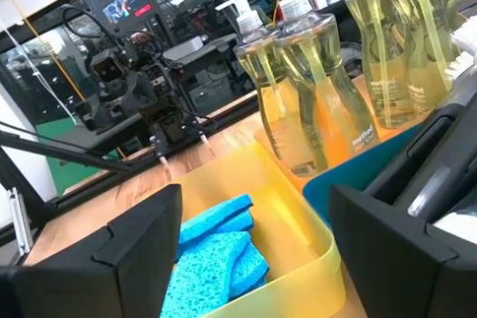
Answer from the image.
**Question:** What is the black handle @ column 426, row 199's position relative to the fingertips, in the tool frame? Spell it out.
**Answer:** Right fourteen centimetres; down seven centimetres; forward eleven centimetres.

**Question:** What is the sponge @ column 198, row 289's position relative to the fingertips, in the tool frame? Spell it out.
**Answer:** Left four centimetres; down fifteen centimetres; forward eleven centimetres.

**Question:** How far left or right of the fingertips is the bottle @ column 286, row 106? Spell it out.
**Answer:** Right six centimetres.

